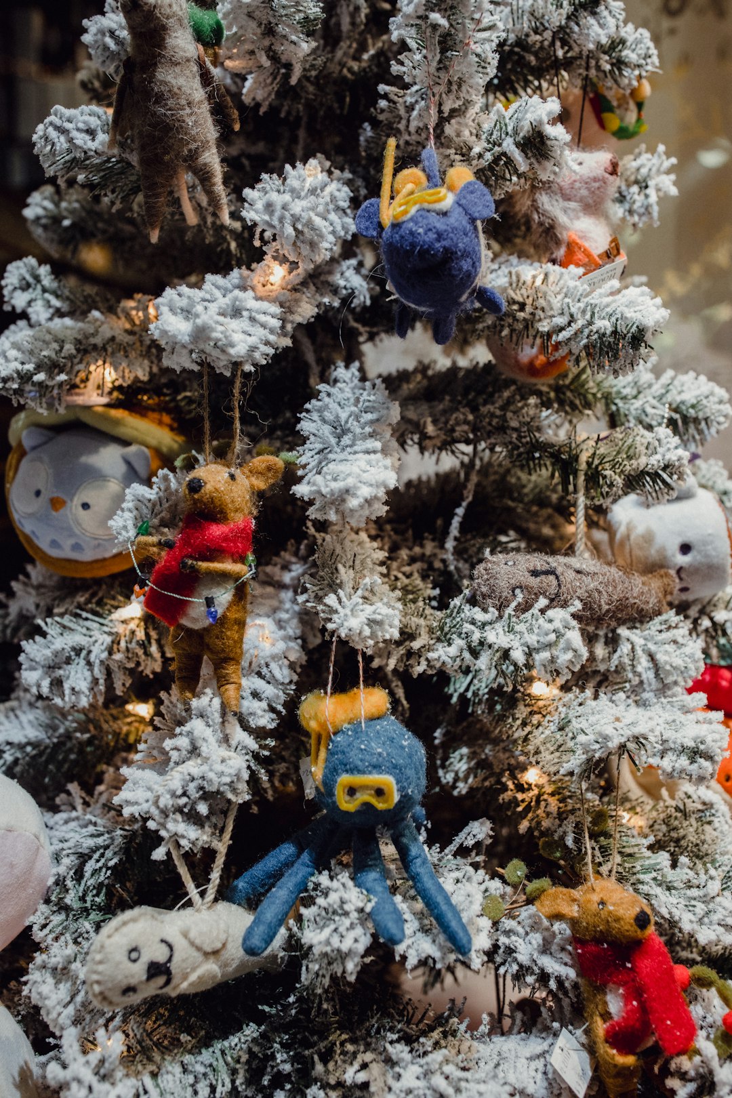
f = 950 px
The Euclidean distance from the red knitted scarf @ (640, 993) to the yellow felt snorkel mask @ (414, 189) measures 379 mm.
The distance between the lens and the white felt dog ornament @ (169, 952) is 411 mm.
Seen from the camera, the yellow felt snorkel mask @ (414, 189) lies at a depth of 425 mm.
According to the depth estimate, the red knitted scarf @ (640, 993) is 437 mm from the camera.
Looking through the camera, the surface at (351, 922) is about 418 mm away.
